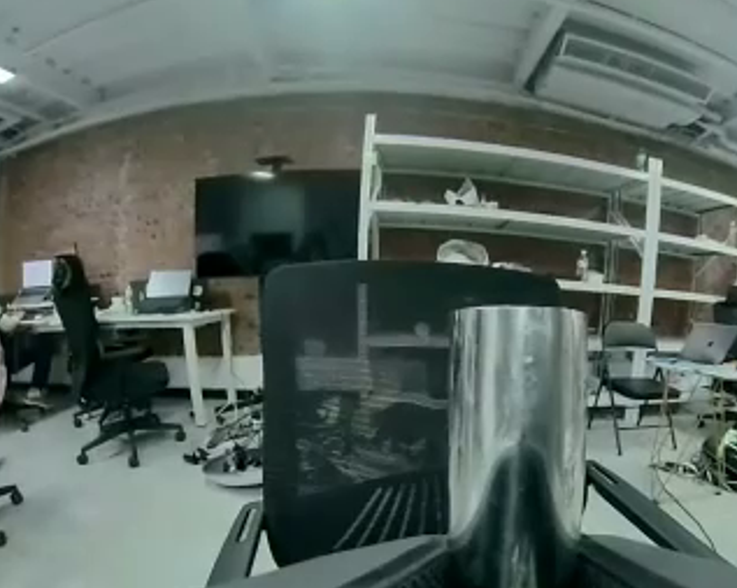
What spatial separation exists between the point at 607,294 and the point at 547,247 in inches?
27.95

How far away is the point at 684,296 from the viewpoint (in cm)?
214.0

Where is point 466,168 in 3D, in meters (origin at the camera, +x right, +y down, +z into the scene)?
(0.726, -1.033, 2.797)

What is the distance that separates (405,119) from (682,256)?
3.03 meters

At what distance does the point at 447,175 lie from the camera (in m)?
3.00

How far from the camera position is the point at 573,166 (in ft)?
7.42

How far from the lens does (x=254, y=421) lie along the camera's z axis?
2.26 m

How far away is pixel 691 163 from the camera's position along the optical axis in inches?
104.49

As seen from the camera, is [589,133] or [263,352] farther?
[589,133]

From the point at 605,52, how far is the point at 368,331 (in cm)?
293.6

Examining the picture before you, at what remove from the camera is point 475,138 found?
3010 millimetres

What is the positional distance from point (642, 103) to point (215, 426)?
168.15 inches

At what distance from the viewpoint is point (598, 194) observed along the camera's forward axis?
9.095 feet

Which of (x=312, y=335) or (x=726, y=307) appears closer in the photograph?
(x=312, y=335)

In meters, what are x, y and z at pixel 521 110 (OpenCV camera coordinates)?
(1.257, -1.743, 2.955)

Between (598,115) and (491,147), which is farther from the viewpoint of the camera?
(598,115)

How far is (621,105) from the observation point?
247.8cm
